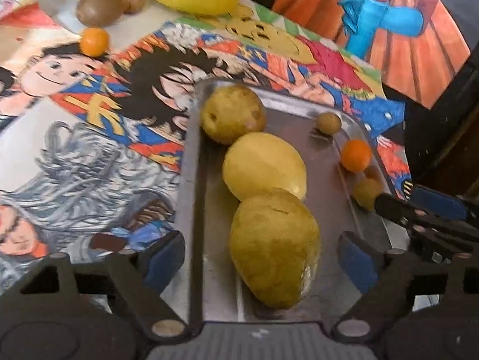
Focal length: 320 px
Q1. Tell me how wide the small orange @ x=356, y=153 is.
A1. About 3.1 cm.

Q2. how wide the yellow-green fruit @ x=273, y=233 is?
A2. About 5.3 cm.

